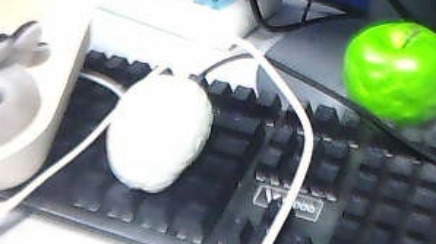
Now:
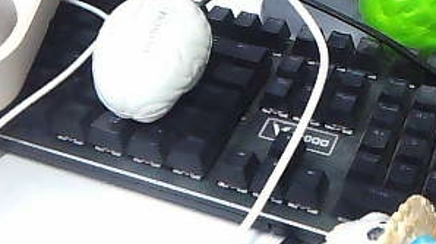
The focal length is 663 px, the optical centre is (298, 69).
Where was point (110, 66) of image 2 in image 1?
[124, 143]
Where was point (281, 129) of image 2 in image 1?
[273, 196]
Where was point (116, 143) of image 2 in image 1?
[126, 211]
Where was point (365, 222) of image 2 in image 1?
out of view
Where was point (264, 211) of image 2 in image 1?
out of view
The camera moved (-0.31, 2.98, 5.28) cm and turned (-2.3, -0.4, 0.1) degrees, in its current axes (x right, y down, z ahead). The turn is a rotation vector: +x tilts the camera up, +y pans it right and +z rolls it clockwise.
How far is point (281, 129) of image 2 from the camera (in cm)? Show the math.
Match in image 1: (273, 196)
Lens distortion: small
Corrected for the turn = (273, 196) rotated by (2.3, 0.4, -0.1) degrees = (278, 169)
Disparity in y = 169 - 129 = 40 px
Pixels from centre = 169 - 69 = 100 px
Depth = (focal length × move down - pixels from centre × move ahead) / disparity = (663 × 2.98 - 100 × 5.28) / 40 = (1975.74 - 528) / 40 = 1447.74 / 40 = 36.2 cm
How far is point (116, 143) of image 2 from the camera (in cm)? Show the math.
Match in image 1: (126, 211)
Lens distortion: small
Corrected for the turn = (126, 211) rotated by (2.3, 0.4, -0.1) degrees = (132, 183)
Disparity in y = 183 - 143 = 40 px
Pixels from centre = 183 - 69 = 114 px
Depth = (focal length × move down - pixels from centre × move ahead) / disparity = (663 × 2.98 - 114 × 5.28) / 40 = (1975.74 - 601.92) / 40 = 1373.82 / 40 = 34.3 cm
